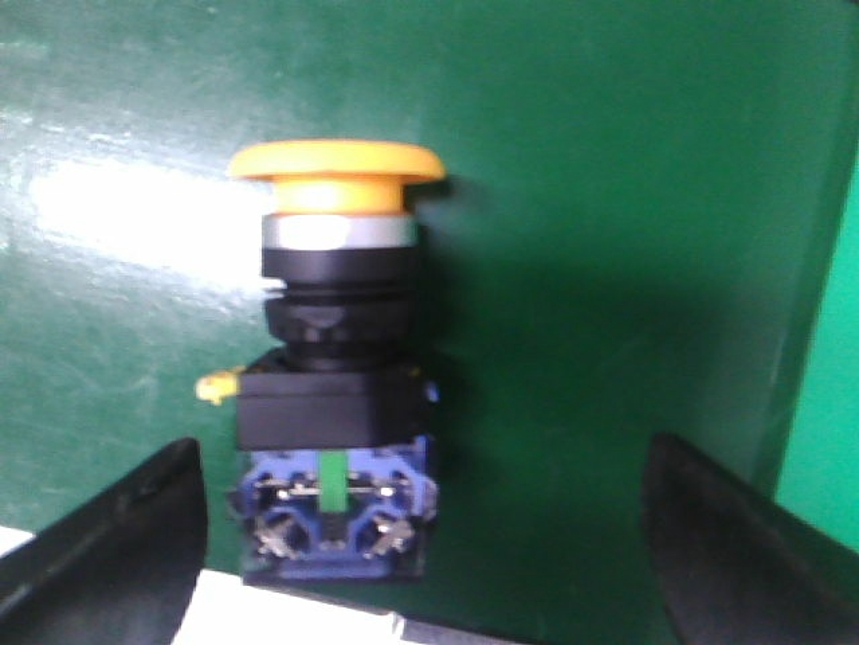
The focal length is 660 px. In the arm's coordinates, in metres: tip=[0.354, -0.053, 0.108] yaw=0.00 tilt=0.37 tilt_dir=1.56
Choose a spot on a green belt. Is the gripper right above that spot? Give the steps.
Green belt: at (604, 269)
Going straight down, the gripper lands at: (441, 488)
Gap right in the picture: about 0.037 m
Gap up in the picture: about 0.040 m
Picture right, in the arm's axes = (cos(yaw), sin(yaw)) = (cos(0.00), sin(0.00)) = (1.000, 0.000)
Picture up, in the arm's axes = (-sin(yaw), cos(yaw)) = (0.000, 1.000)
Move = gap right * picture right + gap up * picture up = 0.037 * (1.000, 0.000) + 0.040 * (0.000, 1.000) = (0.037, 0.040) m
Goal = tip + move = (0.354, -0.053) + (0.037, 0.040) = (0.391, -0.013) m
Distance to move = sqrt(0.037^2 + 0.040^2) = 0.054 m
Lined up (within 0.02 m)? 0.054 >= 0.02, so no
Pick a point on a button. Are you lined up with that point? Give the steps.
Button: at (333, 364)
Going straight down, the gripper lands at: (441, 488)
Gap right in the picture: about -0.017 m
Gap up in the picture: about 0.023 m
Picture right, in the arm's axes = (cos(yaw), sin(yaw)) = (cos(0.00), sin(0.00)) = (1.000, 0.000)
Picture up, in the arm's axes = (-sin(yaw), cos(yaw)) = (0.000, 1.000)
Move = gap right * picture right + gap up * picture up = -0.017 * (1.000, 0.000) + 0.023 * (0.000, 1.000) = (-0.017, 0.023) m
Goal = tip + move = (0.354, -0.053) + (-0.017, 0.023) = (0.337, -0.030) m
Distance to move = sqrt((-0.017)^2 + 0.023^2) = 0.029 m
Lined up (within 0.02 m)? 0.029 >= 0.02, so no
